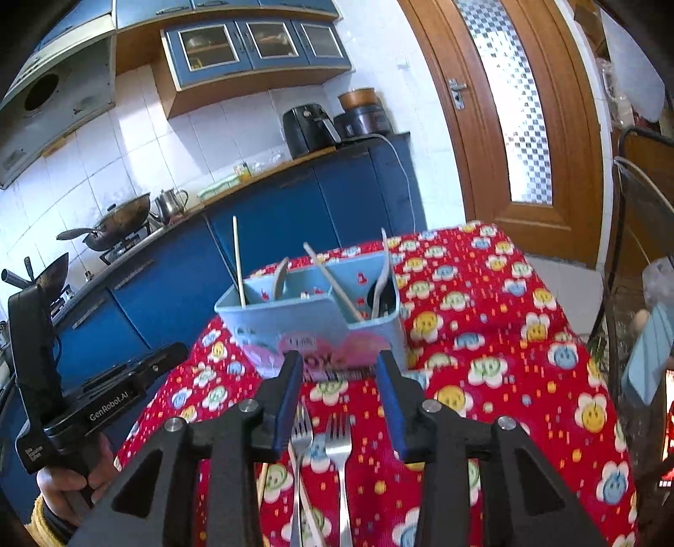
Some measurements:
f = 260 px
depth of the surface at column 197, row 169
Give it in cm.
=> Depth: 104.2 cm.
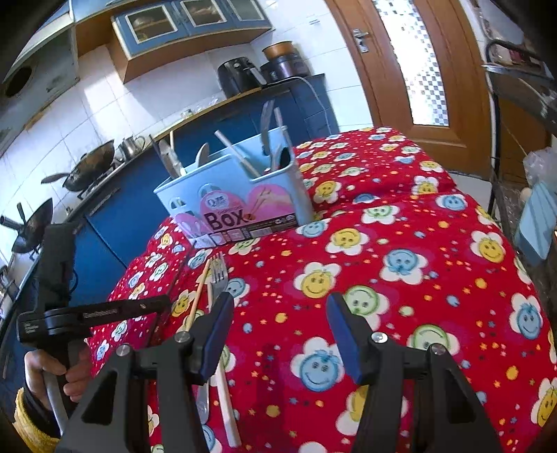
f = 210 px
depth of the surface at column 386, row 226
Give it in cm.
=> Depth: 18.6 cm.
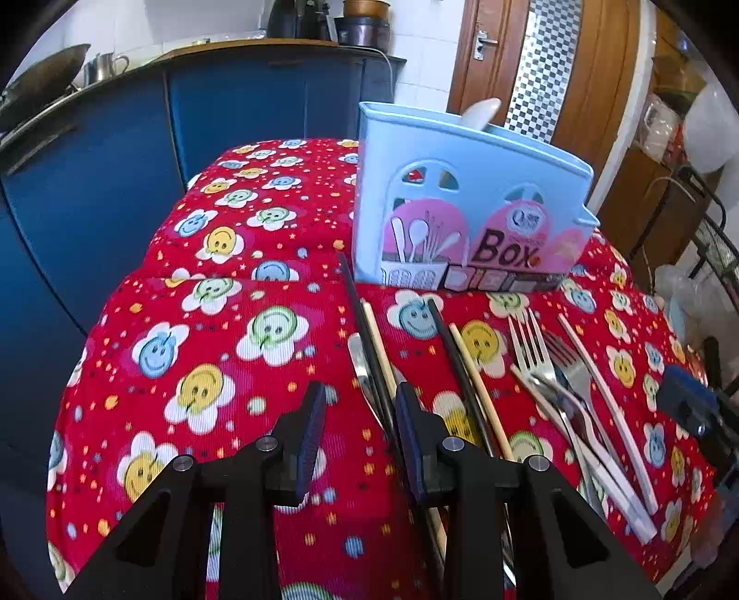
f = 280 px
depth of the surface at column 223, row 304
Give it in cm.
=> Depth: 16.3 cm.
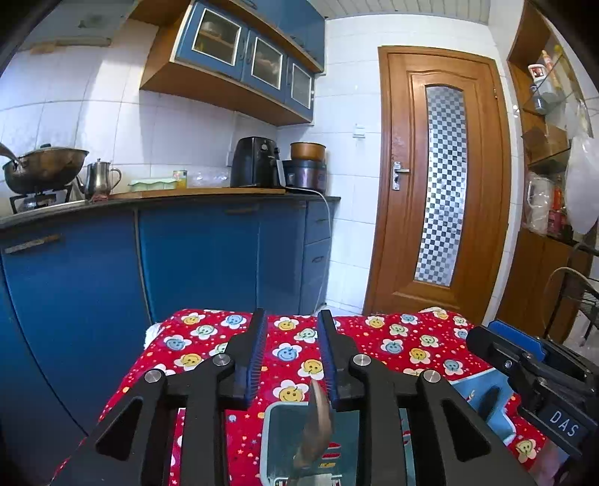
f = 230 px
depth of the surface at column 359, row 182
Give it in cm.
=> Depth: 138.0 cm.
